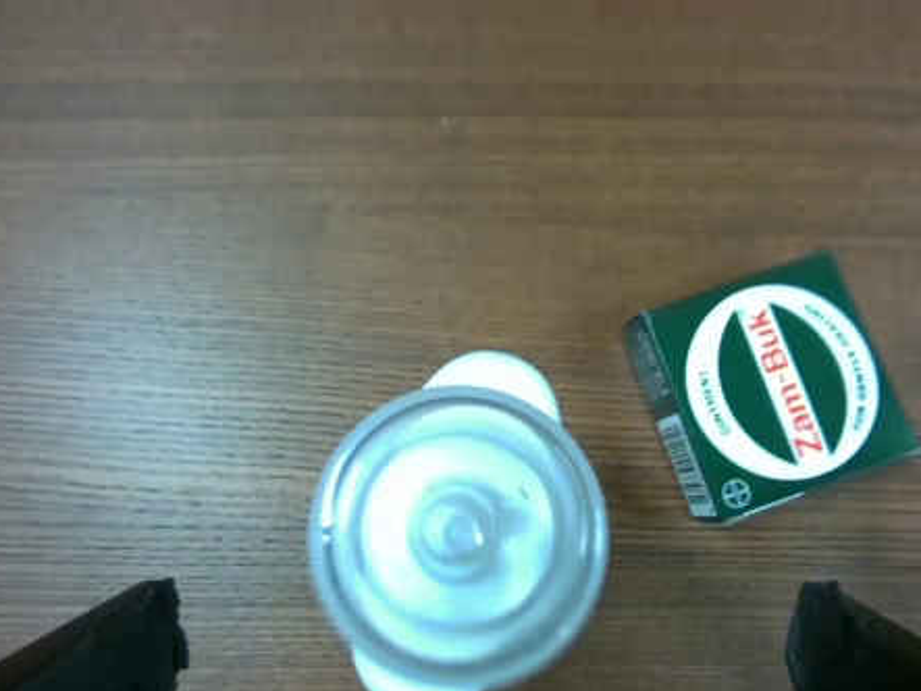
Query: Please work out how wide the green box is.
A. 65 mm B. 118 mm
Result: A.
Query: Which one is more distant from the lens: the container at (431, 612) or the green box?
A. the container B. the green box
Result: B.
